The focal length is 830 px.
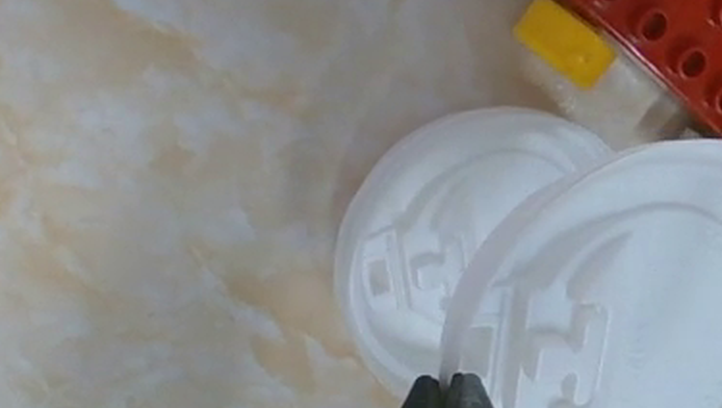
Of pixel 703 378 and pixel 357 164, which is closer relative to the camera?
pixel 703 378

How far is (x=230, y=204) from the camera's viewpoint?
24.4 cm

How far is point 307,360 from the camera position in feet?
0.879

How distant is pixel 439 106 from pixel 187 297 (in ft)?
0.307

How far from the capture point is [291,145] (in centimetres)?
24.0

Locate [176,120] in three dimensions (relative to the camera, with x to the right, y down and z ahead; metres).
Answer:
(-0.049, -0.022, 0.233)

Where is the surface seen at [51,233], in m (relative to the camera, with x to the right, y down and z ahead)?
(-0.085, 0.009, 0.241)

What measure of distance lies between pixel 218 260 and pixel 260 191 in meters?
0.025

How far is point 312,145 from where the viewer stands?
0.241m

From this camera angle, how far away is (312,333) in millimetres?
264

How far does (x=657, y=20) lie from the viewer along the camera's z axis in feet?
0.690

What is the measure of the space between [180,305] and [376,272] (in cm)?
6.2

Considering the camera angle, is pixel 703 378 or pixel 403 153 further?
pixel 403 153

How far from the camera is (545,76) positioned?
0.242 m

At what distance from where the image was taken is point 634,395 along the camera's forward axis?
0.166 metres

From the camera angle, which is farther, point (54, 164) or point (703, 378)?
point (54, 164)

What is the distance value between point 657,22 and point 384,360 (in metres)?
0.120

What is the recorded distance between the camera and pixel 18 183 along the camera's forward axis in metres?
0.234

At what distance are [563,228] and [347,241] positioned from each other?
96 millimetres

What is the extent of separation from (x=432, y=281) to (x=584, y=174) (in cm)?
9.4

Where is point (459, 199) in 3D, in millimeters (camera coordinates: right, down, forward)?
(28, -1, 234)
